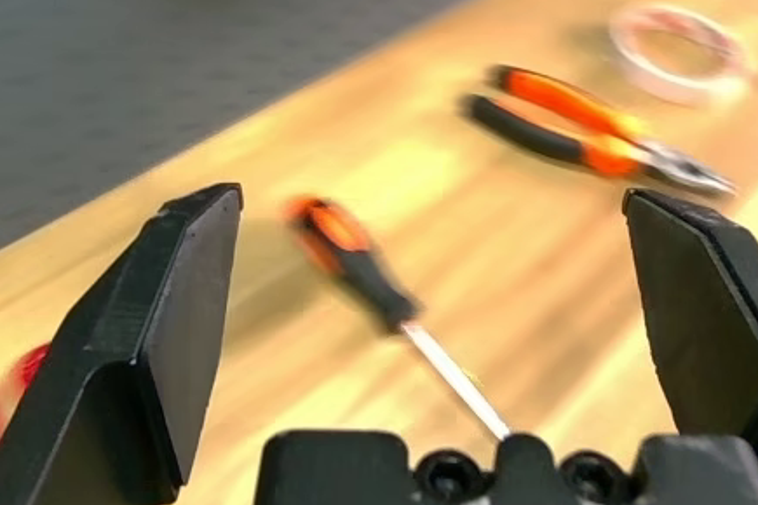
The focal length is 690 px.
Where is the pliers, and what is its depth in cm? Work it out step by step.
Location: (621, 154)
Edges: (503, 98), (730, 192)
Size in the image = √((730 - 503)² + (192 - 98)²) = 246 px
Actual size ≈ 14.3 cm
Depth = focal length · actual size / size in the image = 690 · 14.3 / 246 = 40.1 cm
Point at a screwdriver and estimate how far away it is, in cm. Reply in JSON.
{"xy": [335, 241], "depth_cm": 33.4}
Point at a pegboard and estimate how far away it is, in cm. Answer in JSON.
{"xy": [86, 6], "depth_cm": 29.6}
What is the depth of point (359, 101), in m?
0.431
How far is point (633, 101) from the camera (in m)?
0.451
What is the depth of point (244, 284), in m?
0.339
